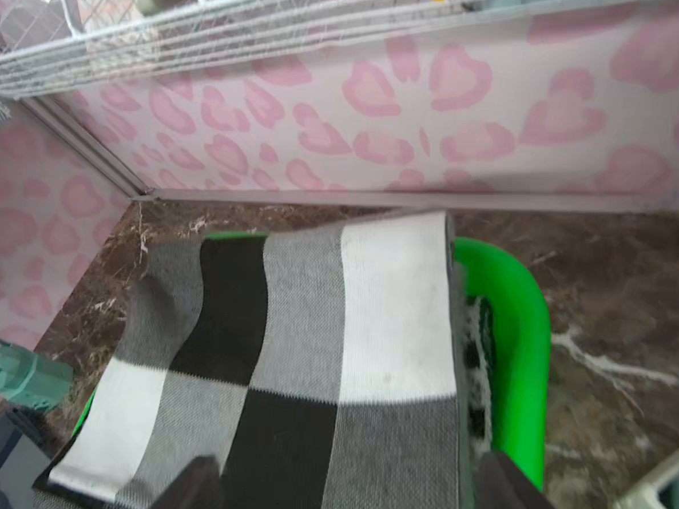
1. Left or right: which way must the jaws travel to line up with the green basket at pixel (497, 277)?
right
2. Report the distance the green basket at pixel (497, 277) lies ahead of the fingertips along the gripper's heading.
about 17.9 cm
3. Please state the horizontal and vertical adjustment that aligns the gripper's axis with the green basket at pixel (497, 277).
right 10.9 cm; down 4.6 cm
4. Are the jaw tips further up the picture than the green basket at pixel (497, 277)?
no
